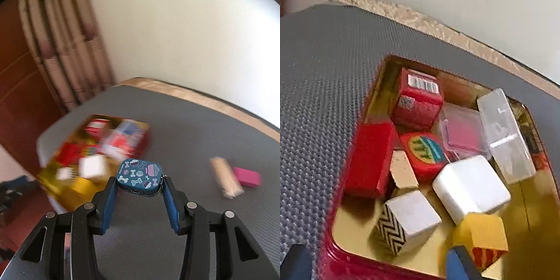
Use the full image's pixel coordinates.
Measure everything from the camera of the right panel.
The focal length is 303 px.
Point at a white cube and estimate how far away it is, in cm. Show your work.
Pixel: (472, 188)
Edges: (453, 162), (485, 213)
Apparent size = sqrt((485 - 453)**2 + (213 - 162)**2) = 60 px
Real size ~ 5.0 cm
Depth = focal length * real size / apparent size = 303 * 5.0 / 60 = 25.2 cm
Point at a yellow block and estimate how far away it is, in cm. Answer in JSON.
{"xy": [483, 231], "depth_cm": 21.3}
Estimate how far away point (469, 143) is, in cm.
30.0
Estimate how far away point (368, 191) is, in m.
0.227
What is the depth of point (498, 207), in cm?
23.9
